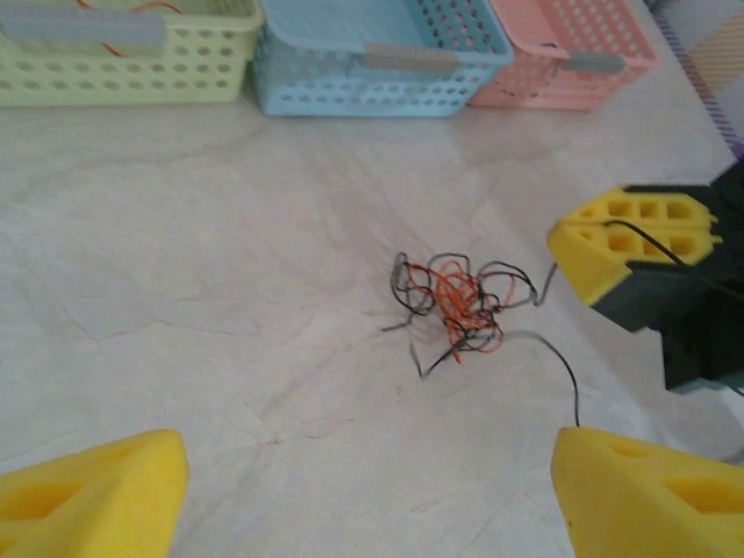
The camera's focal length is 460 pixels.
Which vertical direction in the frame moves the gripper away from the yellow plastic basket @ (120, 51)?
Down
With the gripper held still, would the blue basket @ (331, 57) need to move right to line up with it? (yes/no)
Yes
From the camera's view, does the blue basket @ (331, 57) sit to the right or to the left of the yellow plastic basket @ (120, 51)?
Right
